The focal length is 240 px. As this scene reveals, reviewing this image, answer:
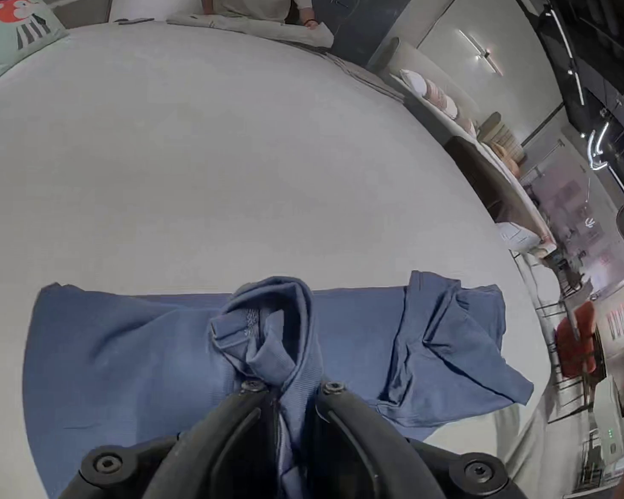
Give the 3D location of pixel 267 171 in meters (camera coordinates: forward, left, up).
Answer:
(0.235, 0.044, 0.079)

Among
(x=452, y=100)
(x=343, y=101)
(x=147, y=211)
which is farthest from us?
(x=452, y=100)

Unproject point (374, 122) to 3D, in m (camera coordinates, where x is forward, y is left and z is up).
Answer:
(0.500, -0.143, 0.294)

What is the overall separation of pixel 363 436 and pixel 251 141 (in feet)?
0.917

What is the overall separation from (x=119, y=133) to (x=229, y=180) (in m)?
0.140

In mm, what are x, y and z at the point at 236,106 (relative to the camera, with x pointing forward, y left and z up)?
(289, 101, 200)

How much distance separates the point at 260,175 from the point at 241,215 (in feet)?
0.192

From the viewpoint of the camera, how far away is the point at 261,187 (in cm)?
21.8

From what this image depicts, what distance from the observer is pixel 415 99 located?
1.860m

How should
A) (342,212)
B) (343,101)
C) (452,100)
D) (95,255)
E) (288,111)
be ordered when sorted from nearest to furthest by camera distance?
1. (95,255)
2. (342,212)
3. (288,111)
4. (343,101)
5. (452,100)

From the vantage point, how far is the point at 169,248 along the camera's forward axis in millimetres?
147

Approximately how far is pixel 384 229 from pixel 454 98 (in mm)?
3475

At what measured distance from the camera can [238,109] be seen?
28.6 cm

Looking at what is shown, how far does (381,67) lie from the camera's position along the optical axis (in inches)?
86.37

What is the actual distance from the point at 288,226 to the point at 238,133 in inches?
5.52

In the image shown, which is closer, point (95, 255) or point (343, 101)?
point (95, 255)

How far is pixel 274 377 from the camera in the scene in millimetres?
90

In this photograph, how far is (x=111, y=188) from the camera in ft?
0.486

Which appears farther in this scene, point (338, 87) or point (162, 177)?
point (338, 87)

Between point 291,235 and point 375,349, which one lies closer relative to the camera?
point 375,349

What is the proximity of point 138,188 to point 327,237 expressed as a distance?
0.170 m

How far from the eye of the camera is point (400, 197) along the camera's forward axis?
13.30 inches

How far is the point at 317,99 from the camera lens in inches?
16.97
